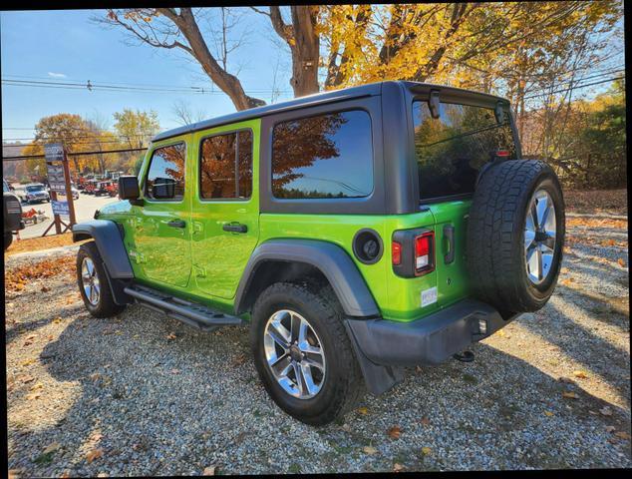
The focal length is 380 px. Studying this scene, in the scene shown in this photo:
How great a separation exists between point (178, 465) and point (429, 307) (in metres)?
1.73

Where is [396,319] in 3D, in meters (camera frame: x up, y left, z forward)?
(-0.45, -0.45, 2.11)

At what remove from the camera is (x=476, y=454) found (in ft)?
7.26

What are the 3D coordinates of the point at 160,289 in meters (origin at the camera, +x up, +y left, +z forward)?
(-0.52, 1.59, 3.88)

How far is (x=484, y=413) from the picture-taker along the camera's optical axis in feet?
8.38

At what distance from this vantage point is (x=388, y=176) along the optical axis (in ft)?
6.74

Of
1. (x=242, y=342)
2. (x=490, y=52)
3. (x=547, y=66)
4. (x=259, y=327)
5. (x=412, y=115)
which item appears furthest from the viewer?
(x=547, y=66)

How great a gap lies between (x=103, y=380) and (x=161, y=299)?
2.63ft

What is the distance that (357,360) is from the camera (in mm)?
2262

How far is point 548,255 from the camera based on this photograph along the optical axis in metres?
2.62

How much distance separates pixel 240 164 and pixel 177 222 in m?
0.94

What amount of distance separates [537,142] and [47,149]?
2237 cm

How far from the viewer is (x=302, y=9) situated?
24.9ft

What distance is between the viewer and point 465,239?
7.75 ft

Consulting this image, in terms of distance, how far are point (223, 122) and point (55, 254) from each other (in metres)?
7.38

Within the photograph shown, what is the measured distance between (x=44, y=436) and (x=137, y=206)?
7.21ft

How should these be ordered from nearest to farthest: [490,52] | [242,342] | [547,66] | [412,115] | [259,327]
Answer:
1. [412,115]
2. [259,327]
3. [242,342]
4. [490,52]
5. [547,66]

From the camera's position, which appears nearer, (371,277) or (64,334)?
(371,277)

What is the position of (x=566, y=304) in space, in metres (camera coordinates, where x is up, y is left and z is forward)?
(-0.76, -2.93, 4.41)

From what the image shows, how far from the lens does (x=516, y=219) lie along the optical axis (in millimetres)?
2123

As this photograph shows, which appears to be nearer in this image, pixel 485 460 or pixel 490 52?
pixel 485 460

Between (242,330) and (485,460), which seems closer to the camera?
(485,460)

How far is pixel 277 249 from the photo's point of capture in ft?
8.08
